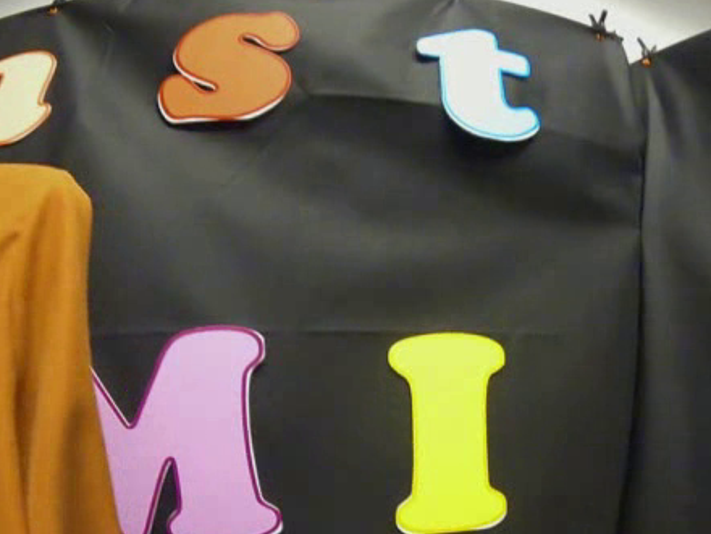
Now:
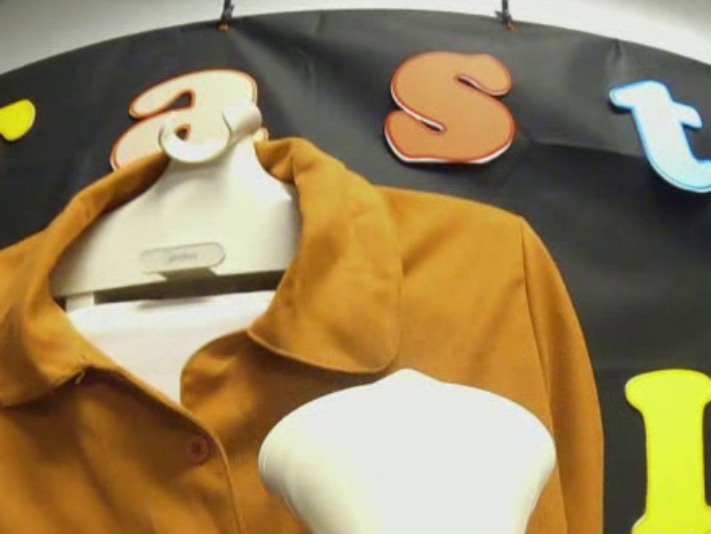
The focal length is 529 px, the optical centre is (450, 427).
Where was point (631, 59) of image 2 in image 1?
[464, 11]
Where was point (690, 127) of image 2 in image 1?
[513, 74]
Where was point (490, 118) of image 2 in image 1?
[266, 74]
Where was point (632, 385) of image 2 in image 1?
[398, 350]
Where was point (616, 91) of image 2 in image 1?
[426, 40]
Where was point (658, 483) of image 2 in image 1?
[427, 460]
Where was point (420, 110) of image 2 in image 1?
[197, 72]
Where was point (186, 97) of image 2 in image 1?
out of view
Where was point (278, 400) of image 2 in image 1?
out of view
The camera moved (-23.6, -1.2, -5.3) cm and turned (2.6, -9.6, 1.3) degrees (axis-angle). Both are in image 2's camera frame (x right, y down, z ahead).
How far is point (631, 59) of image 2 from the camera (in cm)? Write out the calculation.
Match in image 1: (464, 11)
Lens distortion: too large to triangulate
Estimated depth ≈ 75.1 cm
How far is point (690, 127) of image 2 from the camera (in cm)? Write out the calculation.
Match in image 1: (513, 74)
Lens distortion: too large to triangulate
Estimated depth ≈ 76.4 cm
